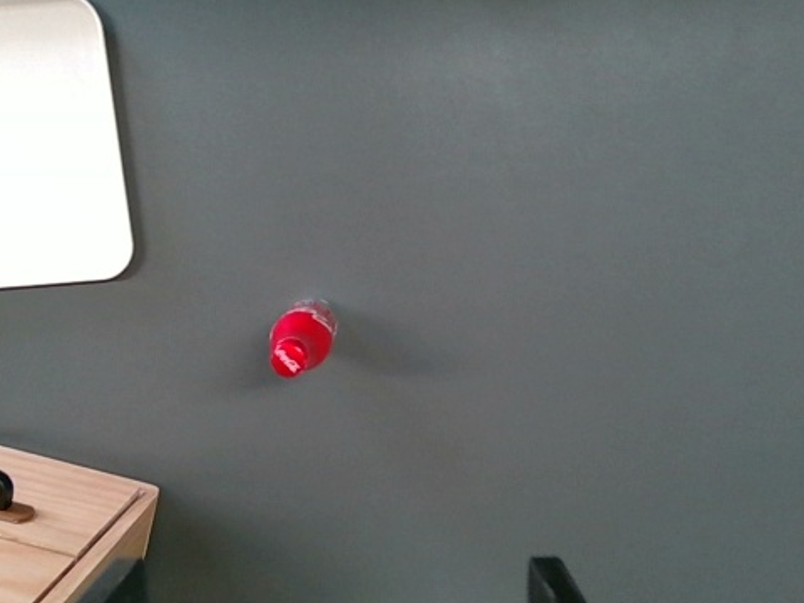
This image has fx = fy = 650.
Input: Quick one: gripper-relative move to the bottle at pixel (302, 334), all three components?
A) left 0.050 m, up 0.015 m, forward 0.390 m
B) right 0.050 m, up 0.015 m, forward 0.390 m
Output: A
